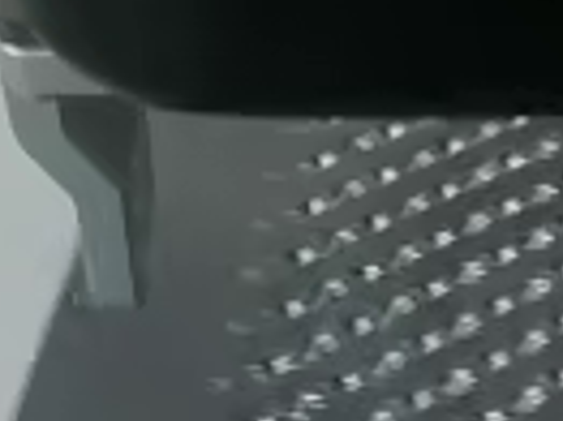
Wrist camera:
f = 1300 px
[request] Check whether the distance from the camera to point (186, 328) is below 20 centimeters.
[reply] no
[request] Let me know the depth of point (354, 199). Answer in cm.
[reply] 40.0
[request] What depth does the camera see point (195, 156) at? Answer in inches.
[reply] 15.8
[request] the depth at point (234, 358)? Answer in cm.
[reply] 35.3
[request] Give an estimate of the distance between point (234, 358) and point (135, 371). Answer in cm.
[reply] 2.7
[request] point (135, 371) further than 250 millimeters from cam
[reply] yes
